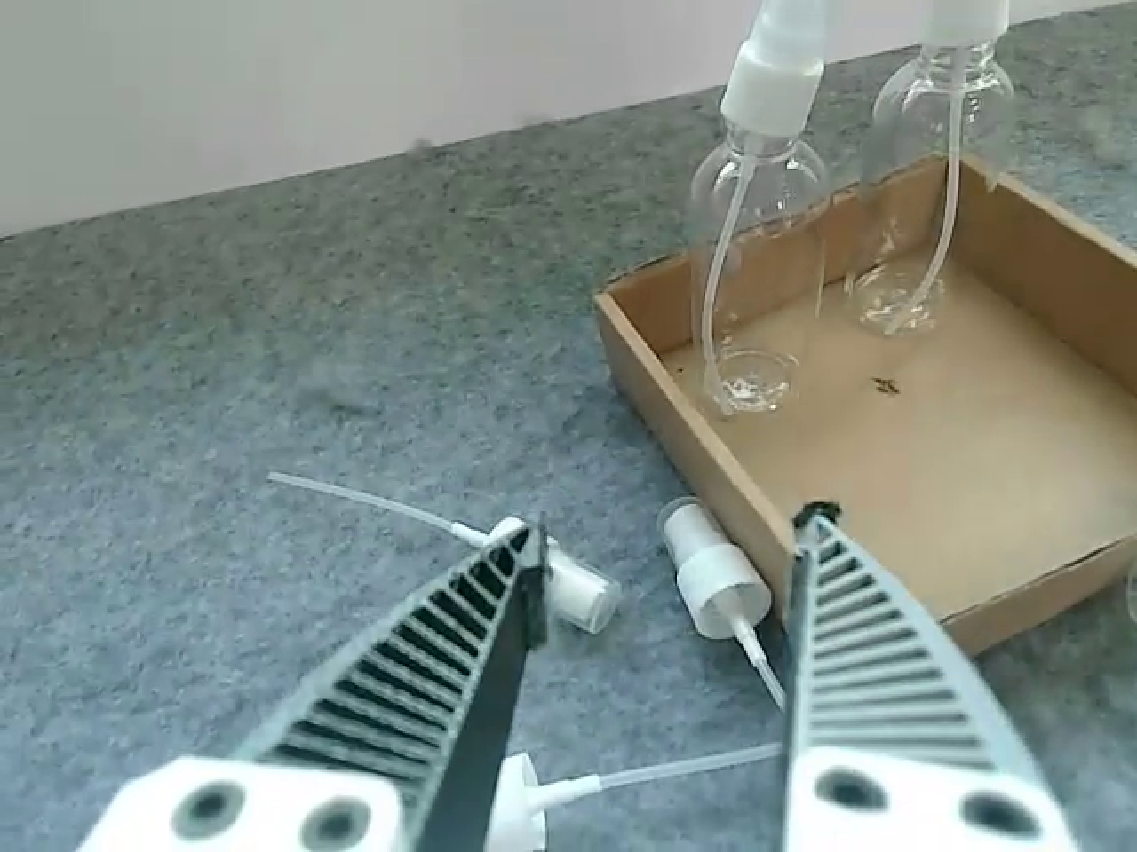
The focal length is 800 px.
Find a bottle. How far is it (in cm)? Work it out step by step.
Location: (759, 187)
Edge pixels: (690, 207), (825, 207)
Span in the image = 825 - 690 = 135 px
True span ≈ 3.9 cm
Distance from the camera = focal length * true span / span in the image = 800 * 3.9 / 135 = 23.1 cm
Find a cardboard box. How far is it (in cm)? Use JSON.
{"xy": [985, 480], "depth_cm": 25.5}
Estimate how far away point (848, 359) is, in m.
0.30
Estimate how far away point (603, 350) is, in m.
0.32
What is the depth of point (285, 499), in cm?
29.4
